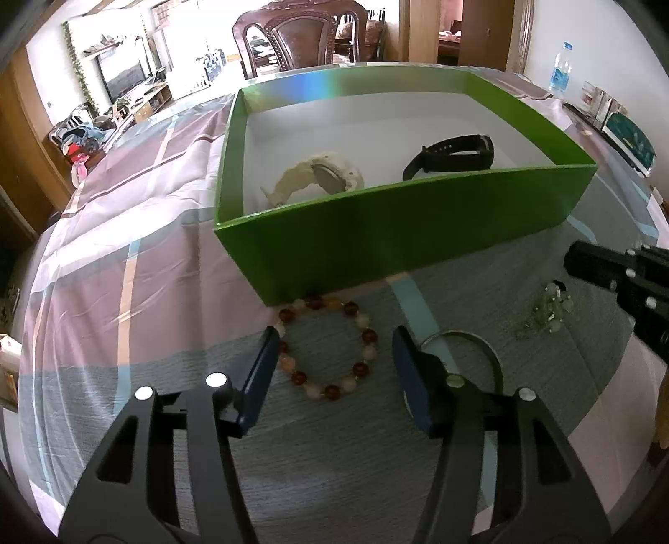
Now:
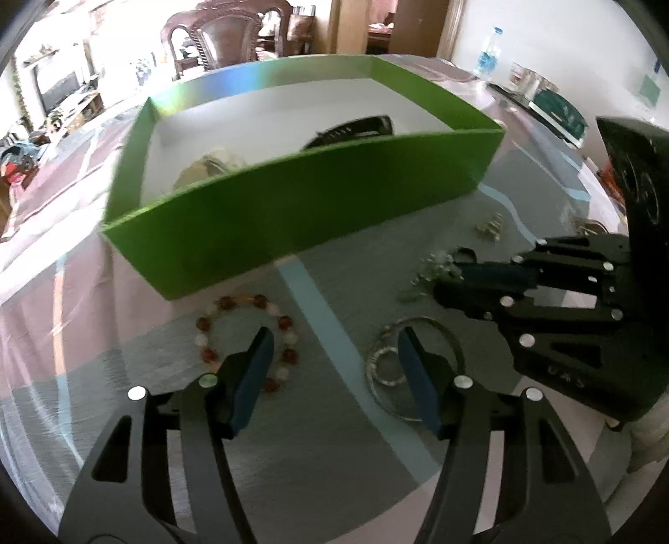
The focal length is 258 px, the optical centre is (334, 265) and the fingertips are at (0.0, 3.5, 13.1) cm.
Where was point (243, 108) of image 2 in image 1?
[334, 112]
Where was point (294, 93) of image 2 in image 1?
[385, 102]
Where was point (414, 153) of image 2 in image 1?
[520, 186]
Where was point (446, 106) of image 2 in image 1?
[540, 132]
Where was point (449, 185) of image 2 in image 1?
[544, 217]
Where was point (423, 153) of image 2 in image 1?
[527, 186]
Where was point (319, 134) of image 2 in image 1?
[425, 148]
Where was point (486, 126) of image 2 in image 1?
[583, 161]
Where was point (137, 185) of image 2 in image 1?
[240, 183]
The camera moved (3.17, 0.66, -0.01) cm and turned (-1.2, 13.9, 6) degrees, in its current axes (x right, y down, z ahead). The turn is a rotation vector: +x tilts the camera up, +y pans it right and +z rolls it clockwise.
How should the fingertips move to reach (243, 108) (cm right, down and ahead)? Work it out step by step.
In image 1: (334, 112)
Lens distortion: too large to triangulate
Depth by eye ≈ 23.7 cm
Right of the camera ≈ -10.2 cm
Down from the camera ≈ -17.6 cm
Offset = (right, down, depth) − fingertips = (-10.2, -17.6, 23.7) − (0.0, 3.5, 13.1) = (-10.2, -21.1, 10.6) cm
If I closed now, would that point be between the fingertips? no
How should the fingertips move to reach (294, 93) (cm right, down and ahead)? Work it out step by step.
In image 1: (385, 102)
Lens distortion: too large to triangulate
Depth by eye ≈ 25.1 cm
Right of the camera ≈ -4.7 cm
Down from the camera ≈ -20.1 cm
Offset = (right, down, depth) − fingertips = (-4.7, -20.1, 25.1) − (0.0, 3.5, 13.1) = (-4.7, -23.6, 12.0) cm
If I closed now, would that point be between the fingertips? no
